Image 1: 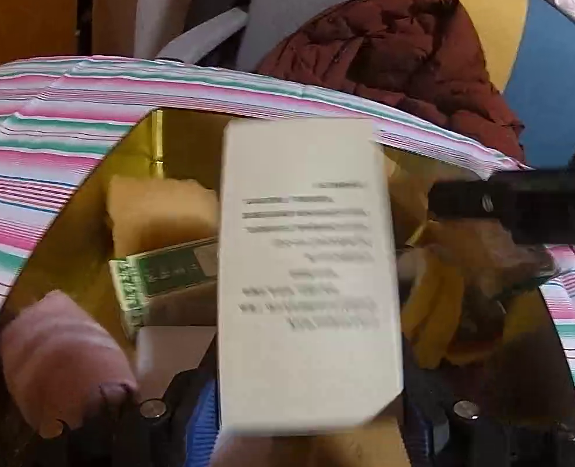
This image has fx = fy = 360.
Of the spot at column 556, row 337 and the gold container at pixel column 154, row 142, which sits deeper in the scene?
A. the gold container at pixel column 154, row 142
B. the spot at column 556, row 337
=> A.
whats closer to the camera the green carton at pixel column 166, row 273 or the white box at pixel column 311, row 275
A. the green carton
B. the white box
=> B.
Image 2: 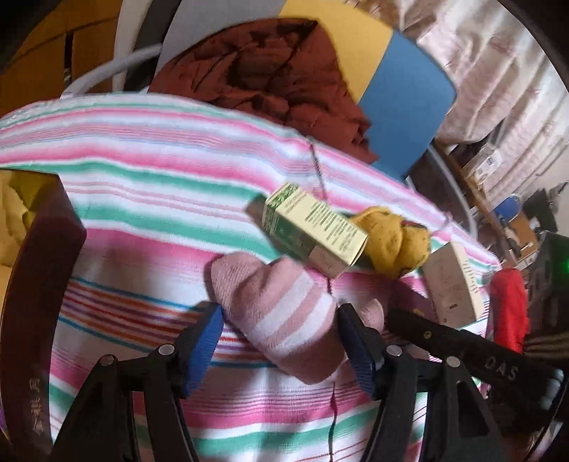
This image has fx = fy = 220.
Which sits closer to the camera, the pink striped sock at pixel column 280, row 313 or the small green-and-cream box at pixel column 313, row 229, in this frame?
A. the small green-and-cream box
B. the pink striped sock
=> B.
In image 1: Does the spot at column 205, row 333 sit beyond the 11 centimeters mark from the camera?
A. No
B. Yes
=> B.
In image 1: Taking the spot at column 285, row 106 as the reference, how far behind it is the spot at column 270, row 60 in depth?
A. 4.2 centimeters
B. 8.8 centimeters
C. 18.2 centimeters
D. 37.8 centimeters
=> D.
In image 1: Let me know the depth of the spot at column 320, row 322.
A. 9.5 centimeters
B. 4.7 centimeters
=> A.
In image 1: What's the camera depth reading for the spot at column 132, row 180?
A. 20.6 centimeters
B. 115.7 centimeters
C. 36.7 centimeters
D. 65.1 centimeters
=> A.
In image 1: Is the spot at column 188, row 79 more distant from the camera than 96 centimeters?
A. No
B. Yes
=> A.
